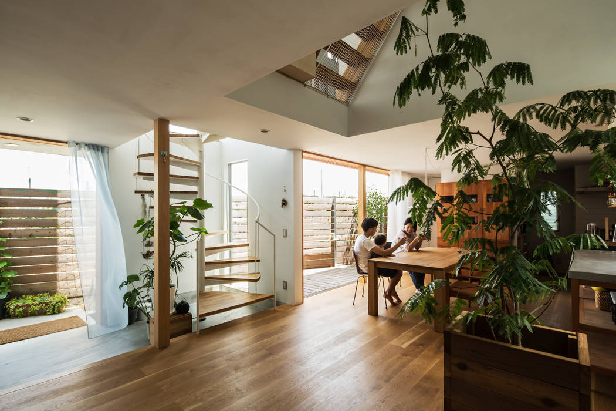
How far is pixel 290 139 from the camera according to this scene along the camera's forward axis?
3.94 m

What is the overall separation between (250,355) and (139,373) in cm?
92

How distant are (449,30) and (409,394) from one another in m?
3.26

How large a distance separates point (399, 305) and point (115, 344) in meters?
3.50

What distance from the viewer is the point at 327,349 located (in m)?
2.94

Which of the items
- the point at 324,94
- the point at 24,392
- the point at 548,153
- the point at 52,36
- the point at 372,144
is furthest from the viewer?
the point at 372,144

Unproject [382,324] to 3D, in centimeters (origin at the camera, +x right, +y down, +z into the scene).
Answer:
(88, 140, 358)

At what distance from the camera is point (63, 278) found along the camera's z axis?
448cm

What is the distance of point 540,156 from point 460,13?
28.3 inches

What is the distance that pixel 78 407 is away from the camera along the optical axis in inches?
82.9

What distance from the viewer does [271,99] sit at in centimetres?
290

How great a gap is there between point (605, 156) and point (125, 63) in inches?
98.5

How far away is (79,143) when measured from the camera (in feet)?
12.6

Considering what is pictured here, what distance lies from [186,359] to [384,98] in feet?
11.2

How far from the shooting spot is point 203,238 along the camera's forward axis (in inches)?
161

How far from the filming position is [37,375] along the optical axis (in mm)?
2615

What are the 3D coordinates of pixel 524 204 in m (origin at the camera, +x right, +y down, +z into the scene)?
(0.88, 0.00, 1.24)

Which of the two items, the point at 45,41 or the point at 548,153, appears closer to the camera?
the point at 548,153

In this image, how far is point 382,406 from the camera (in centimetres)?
207

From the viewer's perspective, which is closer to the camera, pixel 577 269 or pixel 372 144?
pixel 577 269

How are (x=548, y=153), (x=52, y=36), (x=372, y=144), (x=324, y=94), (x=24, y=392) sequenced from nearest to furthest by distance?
1. (x=548, y=153)
2. (x=52, y=36)
3. (x=24, y=392)
4. (x=324, y=94)
5. (x=372, y=144)

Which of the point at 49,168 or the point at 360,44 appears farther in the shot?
the point at 49,168

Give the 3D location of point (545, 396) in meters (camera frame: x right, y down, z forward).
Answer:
(0.94, 0.75, 1.20)
